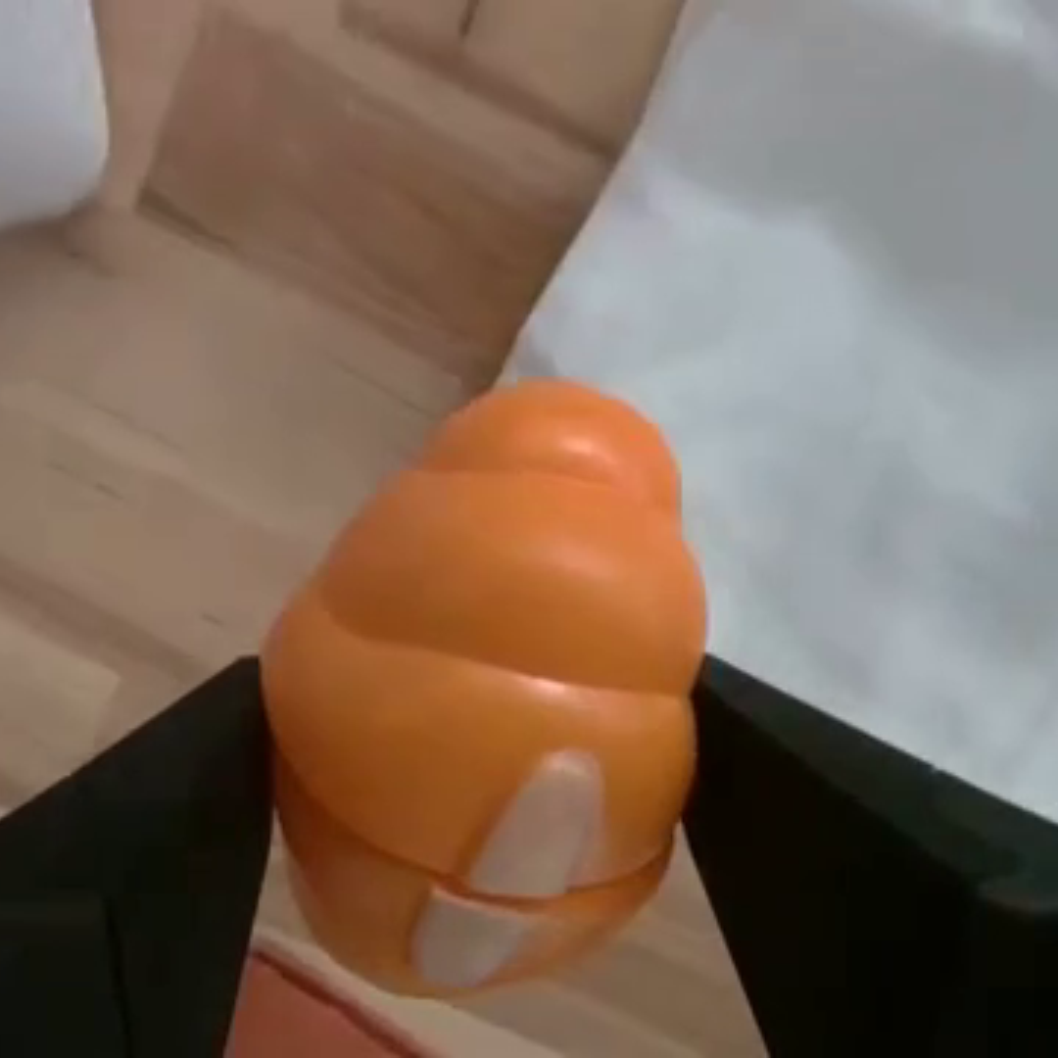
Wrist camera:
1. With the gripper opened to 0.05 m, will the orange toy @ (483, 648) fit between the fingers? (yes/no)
Yes
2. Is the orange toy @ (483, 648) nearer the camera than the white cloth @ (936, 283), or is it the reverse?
orange toy
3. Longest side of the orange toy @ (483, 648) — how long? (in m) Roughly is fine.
0.06
